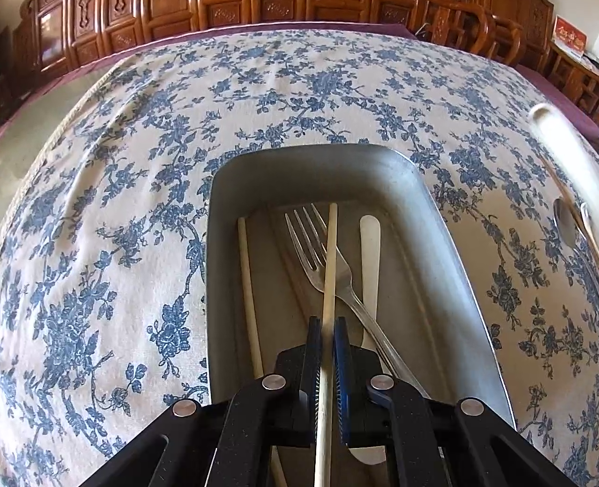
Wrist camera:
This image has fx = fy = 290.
Camera distance of pixel (545, 297)? Round it.

17 cm.

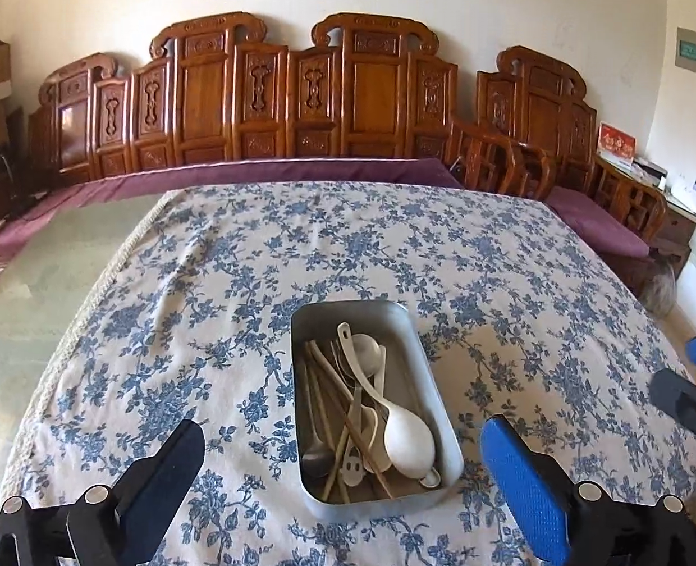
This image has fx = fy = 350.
Camera distance of pixel (370, 50)? Round it.

120 cm.

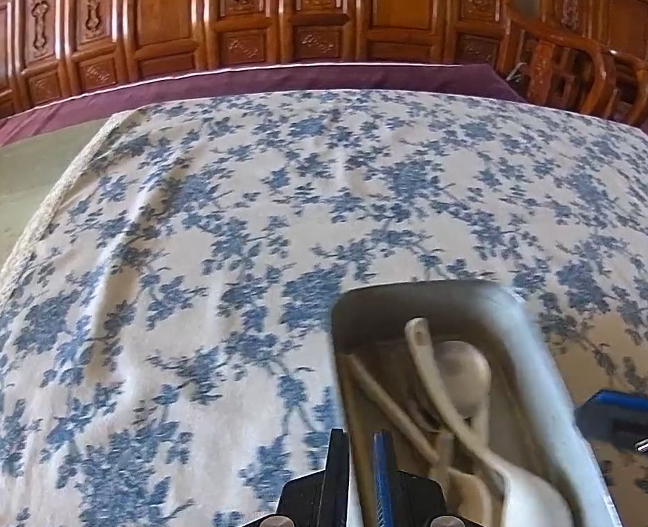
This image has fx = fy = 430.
Camera distance of pixel (30, 147)? Round it.

60 cm.

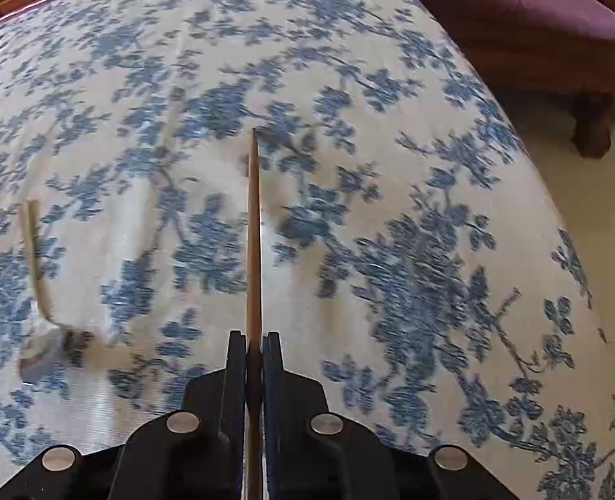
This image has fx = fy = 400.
Camera distance of pixel (62, 213)? Round it.

21 cm.

